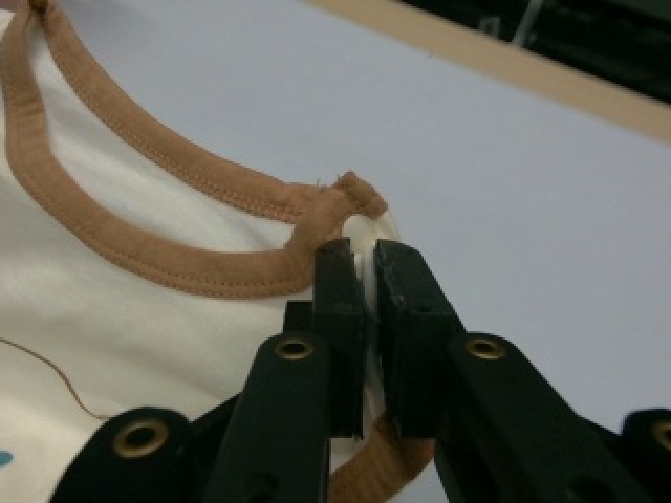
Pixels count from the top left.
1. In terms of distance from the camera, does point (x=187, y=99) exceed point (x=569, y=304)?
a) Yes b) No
a
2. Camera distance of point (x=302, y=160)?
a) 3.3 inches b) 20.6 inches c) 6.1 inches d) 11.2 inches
d
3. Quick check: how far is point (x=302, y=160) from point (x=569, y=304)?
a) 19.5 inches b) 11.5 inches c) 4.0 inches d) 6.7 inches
d
